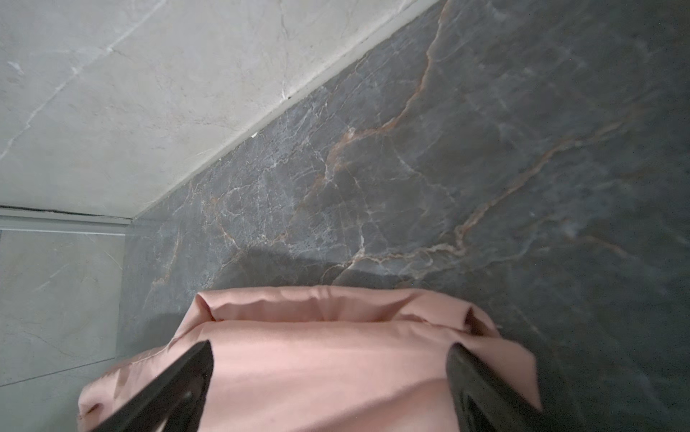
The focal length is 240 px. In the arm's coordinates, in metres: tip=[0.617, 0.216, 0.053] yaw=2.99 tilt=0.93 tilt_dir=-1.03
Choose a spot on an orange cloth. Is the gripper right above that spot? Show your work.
Orange cloth: at (329, 357)
Spot straight below the gripper: (359, 341)
Offset right in the picture ≈ -0.017 m
Offset up in the picture ≈ -0.010 m
Picture right, in the arm's axes = (cos(yaw), sin(yaw)) = (cos(2.99), sin(2.99)) = (-0.989, 0.151)
Picture up, in the arm's axes = (-sin(yaw), cos(yaw)) = (-0.151, -0.989)
Move = offset right × picture right + offset up × picture up = -0.017 × (-0.989, 0.151) + (-0.010) × (-0.151, -0.989) = (0.018, 0.007) m
Target = tip + move = (0.617, 0.216) + (0.018, 0.007) = (0.635, 0.223) m
Length of the move = √(0.018² + 0.007²) = 0.019 m
Lined up (within 0.02 m)? 0.019 < 0.02, so yes
